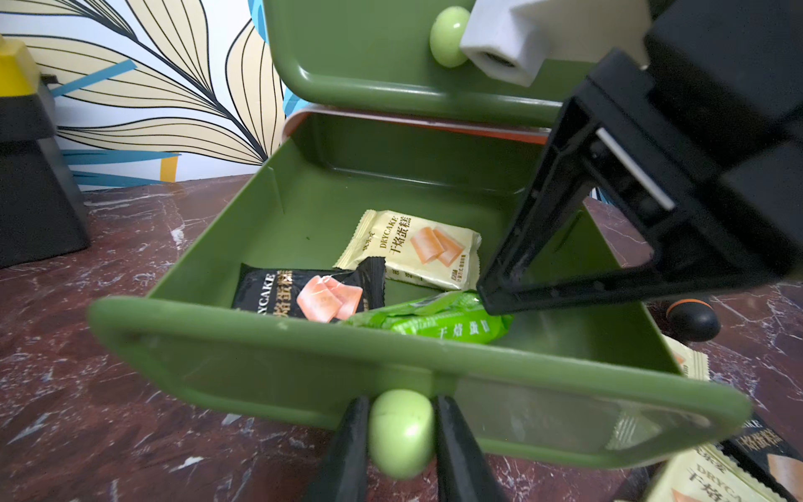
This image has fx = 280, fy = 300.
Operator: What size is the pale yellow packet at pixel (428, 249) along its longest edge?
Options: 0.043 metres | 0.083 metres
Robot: 0.083 metres
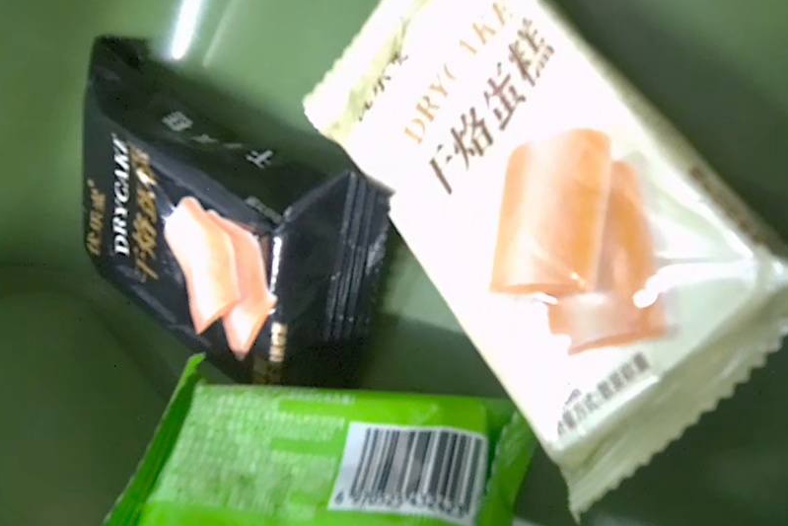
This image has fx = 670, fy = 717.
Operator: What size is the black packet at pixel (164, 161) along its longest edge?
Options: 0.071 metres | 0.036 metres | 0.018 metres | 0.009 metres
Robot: 0.071 metres
